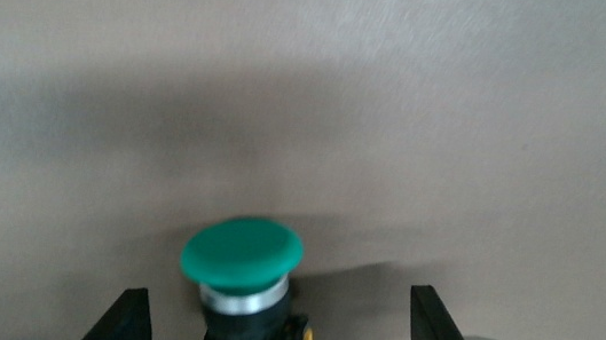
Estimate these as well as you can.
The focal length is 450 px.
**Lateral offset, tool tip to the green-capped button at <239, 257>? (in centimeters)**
Left 1.1 cm

